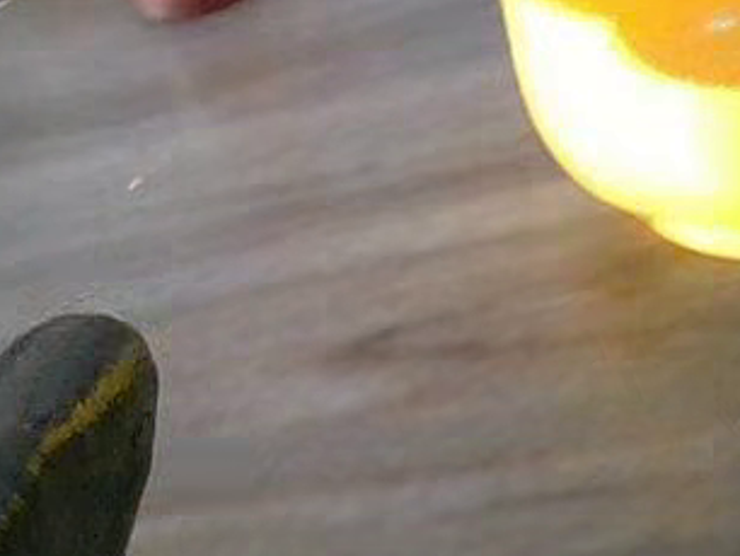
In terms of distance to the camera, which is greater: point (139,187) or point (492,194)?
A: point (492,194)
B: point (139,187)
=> B
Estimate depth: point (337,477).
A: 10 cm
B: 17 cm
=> B
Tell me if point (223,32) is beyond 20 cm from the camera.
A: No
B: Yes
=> B
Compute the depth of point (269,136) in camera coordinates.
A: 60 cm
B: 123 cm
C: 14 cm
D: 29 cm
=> D
